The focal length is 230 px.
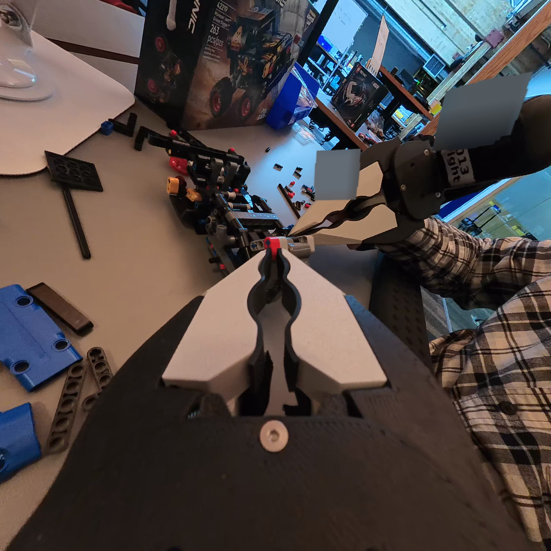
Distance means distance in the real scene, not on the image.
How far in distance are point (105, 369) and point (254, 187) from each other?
0.29 metres

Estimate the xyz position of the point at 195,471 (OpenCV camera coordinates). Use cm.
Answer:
(-1.5, 3.8, 4.4)

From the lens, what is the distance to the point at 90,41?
319mm

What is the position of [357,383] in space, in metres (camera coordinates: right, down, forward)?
(0.022, 0.030, 0.063)

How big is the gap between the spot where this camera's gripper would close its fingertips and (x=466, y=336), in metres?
0.36

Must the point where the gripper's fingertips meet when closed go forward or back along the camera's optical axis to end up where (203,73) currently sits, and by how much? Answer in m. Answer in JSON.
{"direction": "forward", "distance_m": 0.125}

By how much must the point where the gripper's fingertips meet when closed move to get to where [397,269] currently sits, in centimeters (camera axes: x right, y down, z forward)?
(21.7, 0.4, 25.9)

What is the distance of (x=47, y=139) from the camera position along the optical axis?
0.20m

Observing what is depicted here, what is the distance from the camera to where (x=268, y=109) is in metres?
0.47

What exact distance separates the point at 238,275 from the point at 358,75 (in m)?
2.01

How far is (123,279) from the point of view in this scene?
0.17 m

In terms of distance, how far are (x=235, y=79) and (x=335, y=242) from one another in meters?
0.30

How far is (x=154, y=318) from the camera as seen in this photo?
166mm

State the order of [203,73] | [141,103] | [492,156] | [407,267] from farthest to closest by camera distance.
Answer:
1. [407,267]
2. [141,103]
3. [203,73]
4. [492,156]

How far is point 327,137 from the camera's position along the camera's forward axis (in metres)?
2.02

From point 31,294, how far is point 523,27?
451.6 cm

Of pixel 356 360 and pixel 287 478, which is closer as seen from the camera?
pixel 287 478

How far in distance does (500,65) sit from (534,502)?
4.30 metres

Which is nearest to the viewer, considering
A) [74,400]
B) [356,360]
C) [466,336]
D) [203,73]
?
[356,360]

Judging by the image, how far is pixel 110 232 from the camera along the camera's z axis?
18.3 centimetres

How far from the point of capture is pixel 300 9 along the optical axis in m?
0.33

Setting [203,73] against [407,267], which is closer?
[203,73]

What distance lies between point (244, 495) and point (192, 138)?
0.36m

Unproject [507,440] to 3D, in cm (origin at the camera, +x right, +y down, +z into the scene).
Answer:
(20.5, 14.6, 20.5)

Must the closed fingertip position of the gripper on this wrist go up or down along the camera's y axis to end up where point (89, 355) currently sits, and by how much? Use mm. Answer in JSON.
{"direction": "down", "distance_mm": 61}

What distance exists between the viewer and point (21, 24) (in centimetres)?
22.6

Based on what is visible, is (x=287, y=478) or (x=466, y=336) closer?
(x=287, y=478)
